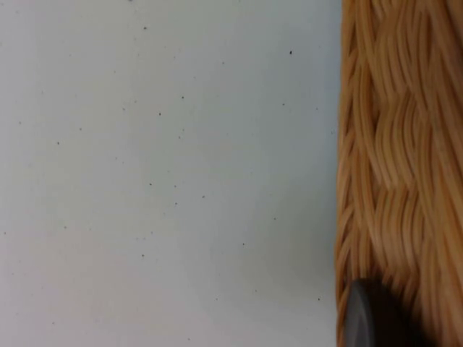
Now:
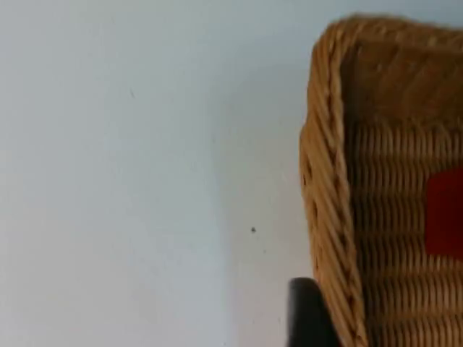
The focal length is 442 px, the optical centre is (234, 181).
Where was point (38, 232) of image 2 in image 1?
out of view
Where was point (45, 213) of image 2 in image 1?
out of view
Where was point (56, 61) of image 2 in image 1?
out of view
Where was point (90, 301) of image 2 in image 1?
out of view
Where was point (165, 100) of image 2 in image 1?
out of view
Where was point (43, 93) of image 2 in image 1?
out of view
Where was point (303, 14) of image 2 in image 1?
out of view
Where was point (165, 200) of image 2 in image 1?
out of view
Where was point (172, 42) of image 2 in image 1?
out of view
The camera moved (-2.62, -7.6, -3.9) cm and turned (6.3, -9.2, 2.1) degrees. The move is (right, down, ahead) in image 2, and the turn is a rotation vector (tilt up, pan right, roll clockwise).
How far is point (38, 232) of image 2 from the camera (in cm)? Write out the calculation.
Same point in image 1: out of view, so can't triangulate
Depth ≈ 22.0 cm
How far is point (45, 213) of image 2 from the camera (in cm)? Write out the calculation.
Same point in image 1: out of view, so can't triangulate
Depth ≈ 22.2 cm
